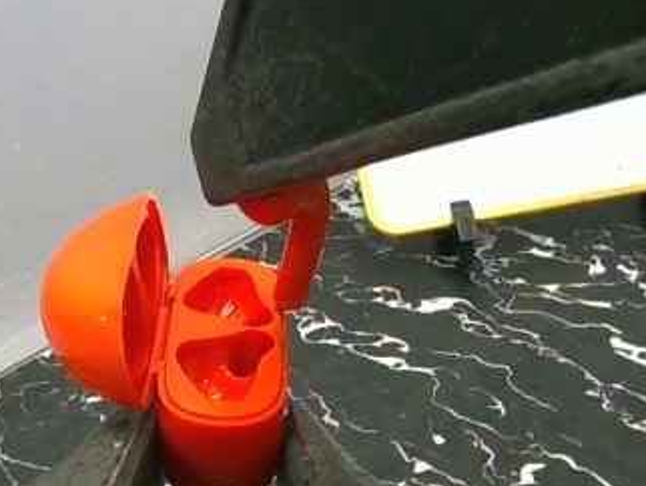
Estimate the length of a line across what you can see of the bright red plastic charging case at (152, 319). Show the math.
Physical span ~ 4.0 cm
Edge pixels: (40, 297), (286, 347)
Apparent span = sqrt((286 - 40)**2 + (347 - 297)**2) = 251 px
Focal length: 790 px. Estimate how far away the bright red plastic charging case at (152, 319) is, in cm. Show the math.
Distance from the camera = focal length * physical span / apparent span = 790 * 4.0 / 251 = 12.6 cm
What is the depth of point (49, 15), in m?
0.514
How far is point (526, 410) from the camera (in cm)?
40.4
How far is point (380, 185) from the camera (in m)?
0.541
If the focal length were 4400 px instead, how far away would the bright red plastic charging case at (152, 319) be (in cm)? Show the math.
Distance from the camera = focal length * physical span / apparent span = 4400 * 4.0 / 251 = 70.1 cm
